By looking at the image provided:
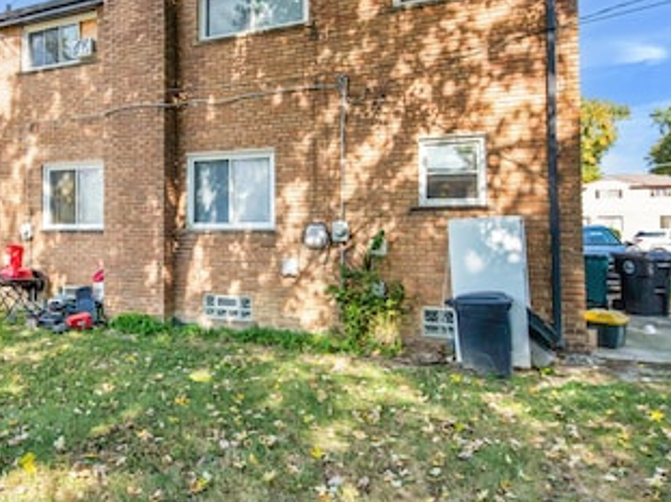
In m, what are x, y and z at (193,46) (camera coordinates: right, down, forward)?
(-2.55, -3.63, 8.32)

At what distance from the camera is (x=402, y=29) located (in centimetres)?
777

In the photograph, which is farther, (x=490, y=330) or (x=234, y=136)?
(x=234, y=136)

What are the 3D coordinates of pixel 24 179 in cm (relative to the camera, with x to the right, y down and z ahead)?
(-648, -147, 922)

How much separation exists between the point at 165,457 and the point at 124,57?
7.11 meters

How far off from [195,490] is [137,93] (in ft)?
22.6

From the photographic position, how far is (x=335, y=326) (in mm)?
8089

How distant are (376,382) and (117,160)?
5704 mm

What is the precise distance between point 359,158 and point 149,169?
3526mm

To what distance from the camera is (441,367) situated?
7.17 metres

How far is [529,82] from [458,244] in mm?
2378

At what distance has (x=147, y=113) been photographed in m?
8.12

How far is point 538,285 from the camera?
7784mm

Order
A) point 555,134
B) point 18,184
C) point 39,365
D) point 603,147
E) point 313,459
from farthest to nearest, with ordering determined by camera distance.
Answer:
point 603,147 > point 18,184 > point 555,134 > point 39,365 > point 313,459

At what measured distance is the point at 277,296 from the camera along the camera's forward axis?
27.2 ft

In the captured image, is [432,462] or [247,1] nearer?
[432,462]

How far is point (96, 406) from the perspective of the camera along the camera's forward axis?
15.8ft

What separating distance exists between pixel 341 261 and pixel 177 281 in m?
2.90

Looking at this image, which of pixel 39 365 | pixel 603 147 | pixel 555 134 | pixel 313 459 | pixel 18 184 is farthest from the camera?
pixel 603 147

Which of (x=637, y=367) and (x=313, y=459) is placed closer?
(x=313, y=459)

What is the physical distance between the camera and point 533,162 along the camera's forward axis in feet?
24.9

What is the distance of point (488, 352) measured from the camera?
700 centimetres

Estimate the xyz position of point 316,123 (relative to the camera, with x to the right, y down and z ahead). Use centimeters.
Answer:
(-41, -204, 801)
